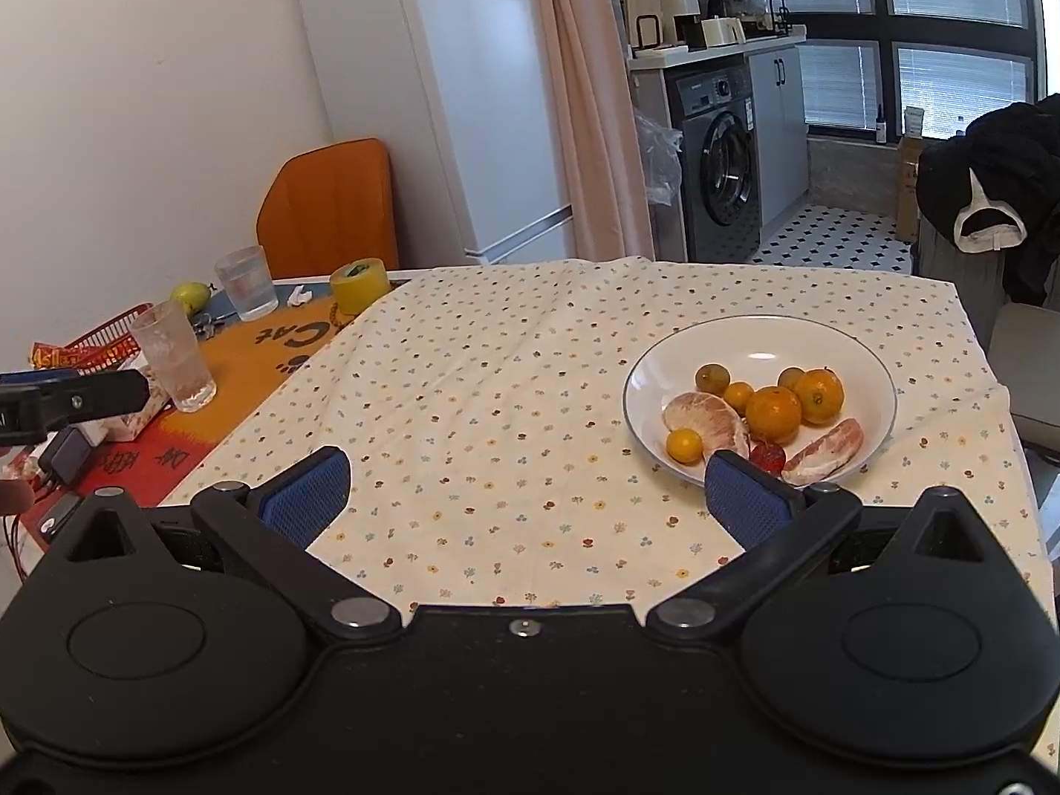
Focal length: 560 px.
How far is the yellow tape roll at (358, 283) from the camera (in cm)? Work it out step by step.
Physical size ≈ 7.8 cm
Edges: (334, 297), (387, 275)
Size in the image = √((387 - 334)² + (297 - 275)²) = 57 px
Distance = focal length · physical size / size in the image = 560 · 7.8 / 57 = 76.6 cm
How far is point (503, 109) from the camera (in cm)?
120.6
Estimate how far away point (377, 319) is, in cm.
65.6
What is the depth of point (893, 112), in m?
2.12
